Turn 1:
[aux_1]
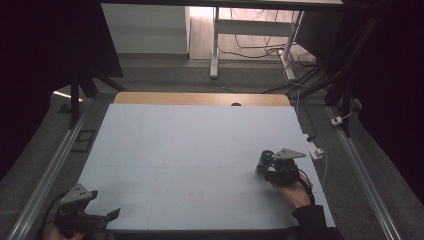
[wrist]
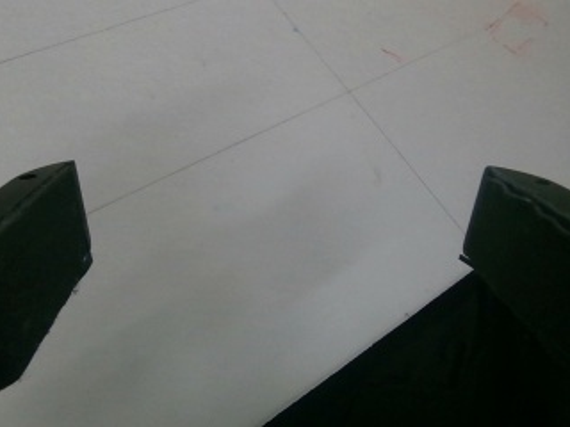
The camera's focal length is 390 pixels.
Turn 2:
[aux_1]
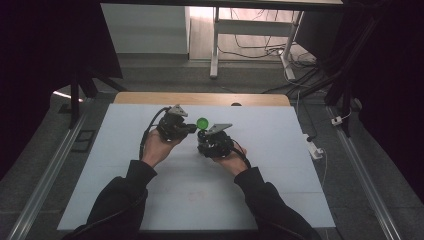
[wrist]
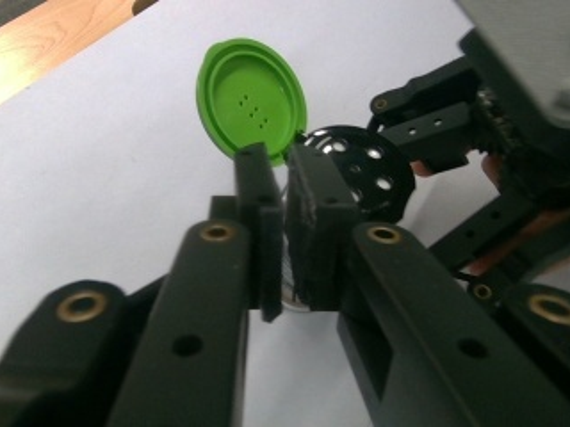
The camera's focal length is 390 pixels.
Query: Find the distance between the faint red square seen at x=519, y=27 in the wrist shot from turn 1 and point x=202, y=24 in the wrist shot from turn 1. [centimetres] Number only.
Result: 20.4
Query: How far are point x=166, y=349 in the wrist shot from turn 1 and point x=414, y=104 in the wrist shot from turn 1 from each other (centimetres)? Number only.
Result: 17.7
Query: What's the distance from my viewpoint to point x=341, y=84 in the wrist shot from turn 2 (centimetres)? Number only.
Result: 29.0
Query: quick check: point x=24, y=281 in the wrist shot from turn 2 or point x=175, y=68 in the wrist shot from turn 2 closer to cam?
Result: point x=24, y=281 in the wrist shot from turn 2
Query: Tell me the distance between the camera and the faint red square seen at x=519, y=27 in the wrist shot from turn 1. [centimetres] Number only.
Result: 26.2
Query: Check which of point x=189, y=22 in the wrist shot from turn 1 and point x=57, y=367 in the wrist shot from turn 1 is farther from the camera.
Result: point x=189, y=22 in the wrist shot from turn 1
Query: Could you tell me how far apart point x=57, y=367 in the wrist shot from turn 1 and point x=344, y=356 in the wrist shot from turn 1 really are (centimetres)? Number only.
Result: 10.8
